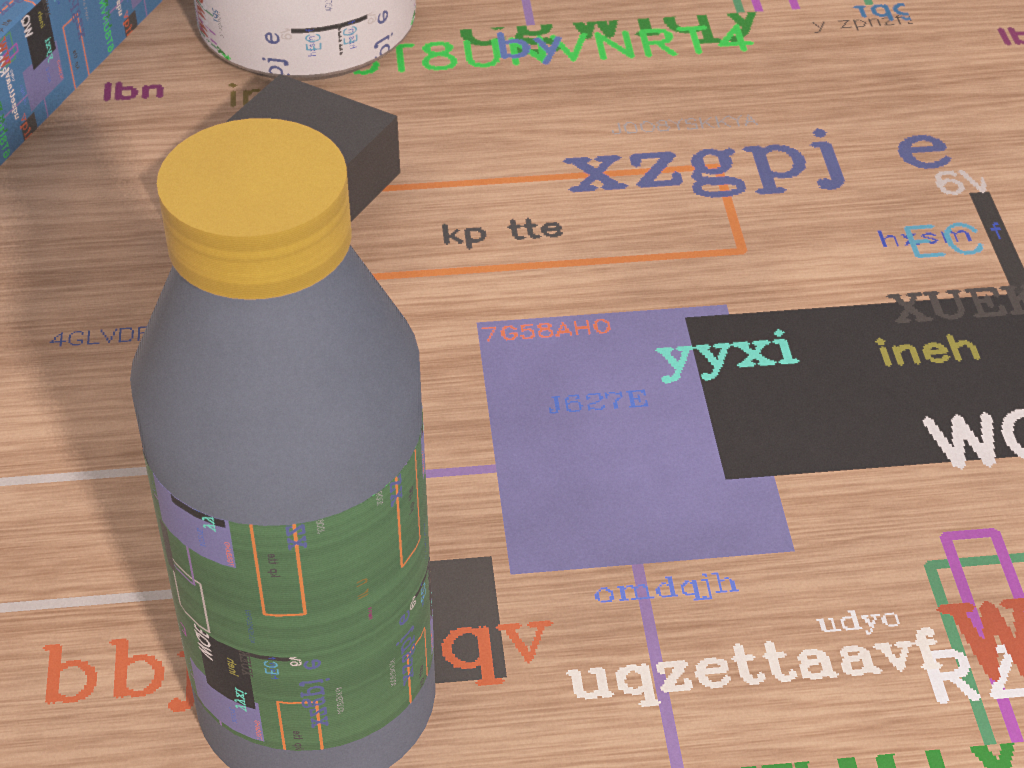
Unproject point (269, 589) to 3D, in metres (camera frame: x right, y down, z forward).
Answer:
(-0.043, 0.036, 0.329)

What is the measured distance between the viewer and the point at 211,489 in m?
0.313

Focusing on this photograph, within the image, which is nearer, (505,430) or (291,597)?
(291,597)

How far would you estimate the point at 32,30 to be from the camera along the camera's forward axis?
0.514 metres

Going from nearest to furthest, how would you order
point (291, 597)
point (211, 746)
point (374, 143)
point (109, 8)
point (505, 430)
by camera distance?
point (291, 597)
point (211, 746)
point (505, 430)
point (374, 143)
point (109, 8)

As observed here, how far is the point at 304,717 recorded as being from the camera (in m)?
0.357

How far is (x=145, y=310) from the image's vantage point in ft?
1.564

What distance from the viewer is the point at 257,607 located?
333 millimetres

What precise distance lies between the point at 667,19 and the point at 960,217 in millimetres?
120

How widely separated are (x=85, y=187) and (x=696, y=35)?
188 mm

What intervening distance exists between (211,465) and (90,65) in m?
0.272

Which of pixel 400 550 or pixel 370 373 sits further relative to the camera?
pixel 400 550

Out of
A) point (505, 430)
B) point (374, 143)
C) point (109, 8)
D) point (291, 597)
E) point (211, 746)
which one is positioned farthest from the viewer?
point (109, 8)

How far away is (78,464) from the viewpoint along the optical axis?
439 mm

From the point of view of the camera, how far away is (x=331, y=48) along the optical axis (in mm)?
536

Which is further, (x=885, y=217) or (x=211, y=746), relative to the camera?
(x=885, y=217)

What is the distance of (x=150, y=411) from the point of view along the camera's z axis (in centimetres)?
31.4

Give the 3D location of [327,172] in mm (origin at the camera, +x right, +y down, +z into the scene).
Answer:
(-29, -34, 296)

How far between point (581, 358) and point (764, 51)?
0.474 ft

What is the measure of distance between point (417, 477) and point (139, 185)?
0.209 meters

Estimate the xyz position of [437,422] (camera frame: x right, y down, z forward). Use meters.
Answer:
(-0.018, 0.009, 0.449)

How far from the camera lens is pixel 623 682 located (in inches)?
15.52
